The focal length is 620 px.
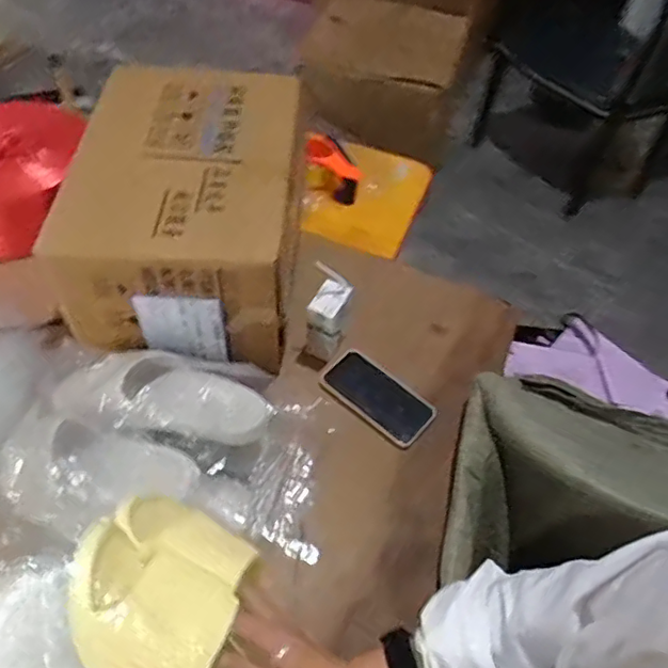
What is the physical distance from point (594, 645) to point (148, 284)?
58.0cm

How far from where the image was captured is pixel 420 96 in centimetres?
175.2

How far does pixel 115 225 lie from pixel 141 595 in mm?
425

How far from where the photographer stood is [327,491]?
781mm

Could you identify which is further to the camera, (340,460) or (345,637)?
(340,460)

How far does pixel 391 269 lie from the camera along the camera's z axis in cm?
99.4

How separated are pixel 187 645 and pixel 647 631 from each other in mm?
300

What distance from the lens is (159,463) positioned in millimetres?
693

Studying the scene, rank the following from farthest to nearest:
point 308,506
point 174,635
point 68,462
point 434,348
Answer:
1. point 434,348
2. point 308,506
3. point 68,462
4. point 174,635

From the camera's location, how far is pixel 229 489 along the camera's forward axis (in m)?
0.729

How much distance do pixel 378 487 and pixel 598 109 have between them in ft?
4.415

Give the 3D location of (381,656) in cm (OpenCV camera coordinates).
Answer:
(3.7, 25.2, 48.3)

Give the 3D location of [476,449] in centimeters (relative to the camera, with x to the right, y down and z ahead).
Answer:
(18.3, 14.9, 79.5)

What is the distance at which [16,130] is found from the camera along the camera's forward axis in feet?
3.274

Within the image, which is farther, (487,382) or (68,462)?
(487,382)

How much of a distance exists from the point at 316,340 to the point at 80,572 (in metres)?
0.515

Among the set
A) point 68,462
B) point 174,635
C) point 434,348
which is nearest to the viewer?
point 174,635

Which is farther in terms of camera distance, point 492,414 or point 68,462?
point 492,414

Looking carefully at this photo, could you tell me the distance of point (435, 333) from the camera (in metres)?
0.995

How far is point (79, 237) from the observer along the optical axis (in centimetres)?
69.8

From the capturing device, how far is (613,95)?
1.520 m

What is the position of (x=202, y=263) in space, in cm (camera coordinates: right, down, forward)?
(-14.9, -8.0, 69.9)

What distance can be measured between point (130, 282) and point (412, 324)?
0.460 metres
